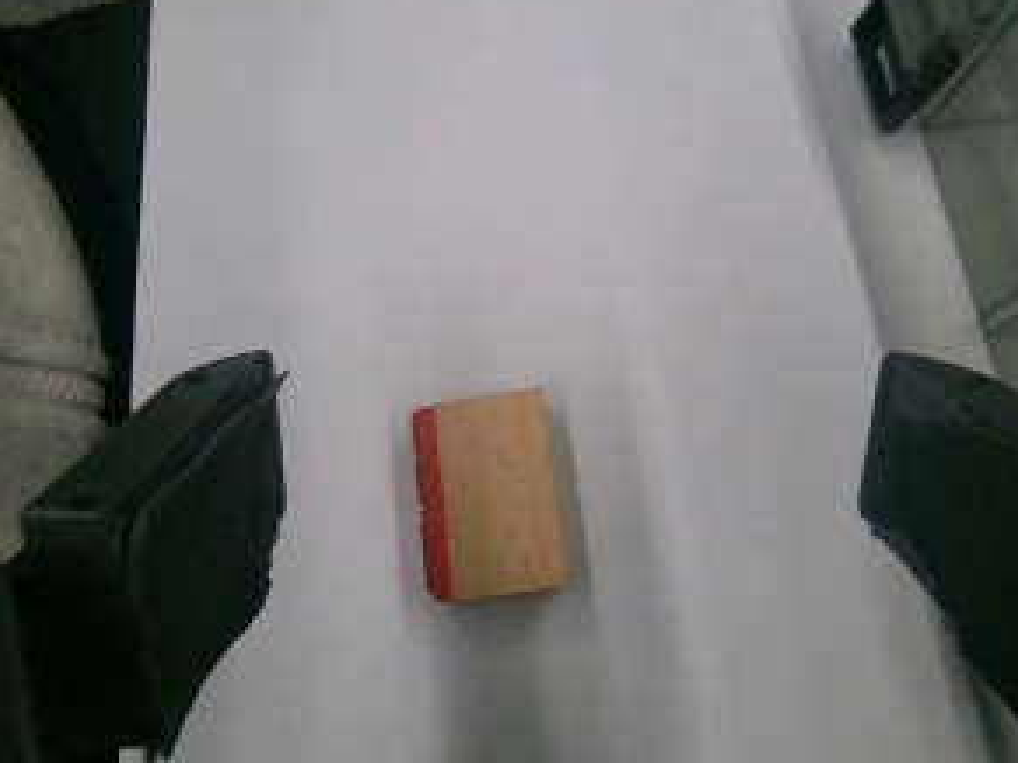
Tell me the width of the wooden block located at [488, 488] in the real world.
about 2.4 centimeters
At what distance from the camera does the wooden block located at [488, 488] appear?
about 13.4 centimeters
